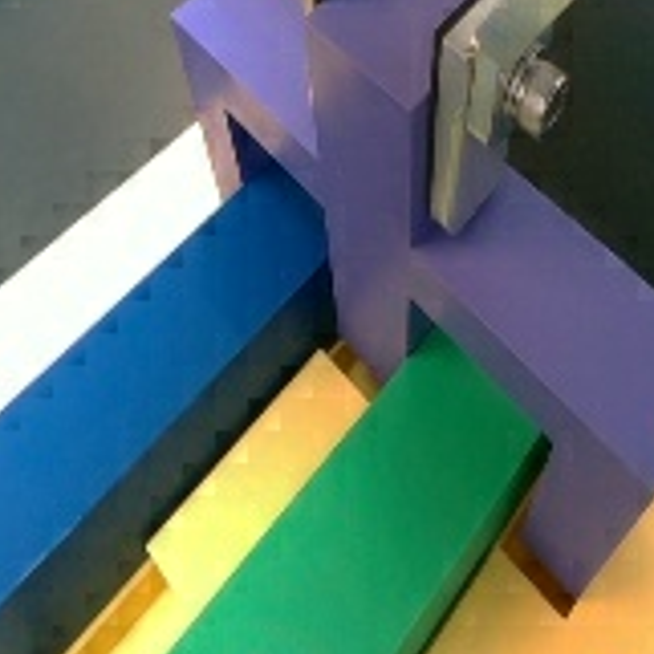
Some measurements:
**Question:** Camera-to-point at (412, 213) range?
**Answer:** 13.6 cm

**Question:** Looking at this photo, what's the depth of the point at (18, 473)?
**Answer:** 17.1 cm

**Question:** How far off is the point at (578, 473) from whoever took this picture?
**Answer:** 13.7 cm

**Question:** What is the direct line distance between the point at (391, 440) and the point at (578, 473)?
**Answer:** 4.8 cm

